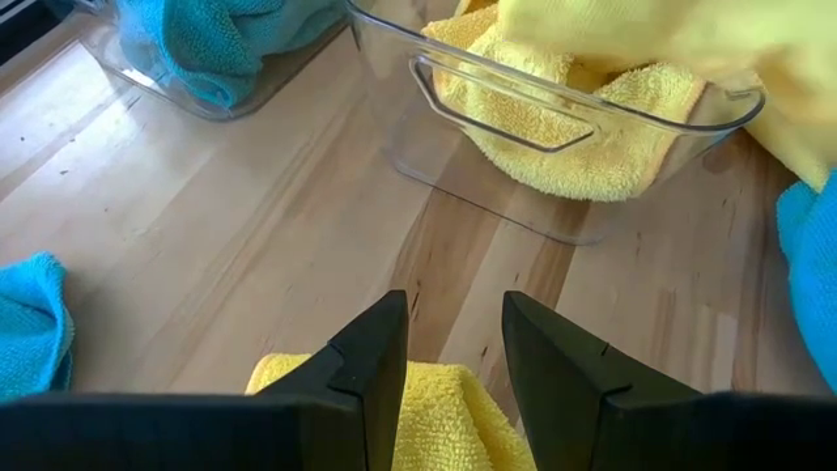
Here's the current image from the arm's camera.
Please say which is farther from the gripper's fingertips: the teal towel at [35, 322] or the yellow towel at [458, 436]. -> The teal towel
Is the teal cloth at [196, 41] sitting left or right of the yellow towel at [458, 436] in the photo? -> Left
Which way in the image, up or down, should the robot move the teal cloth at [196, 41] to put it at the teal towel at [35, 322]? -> Down
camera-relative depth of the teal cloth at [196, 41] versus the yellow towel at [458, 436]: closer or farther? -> Farther
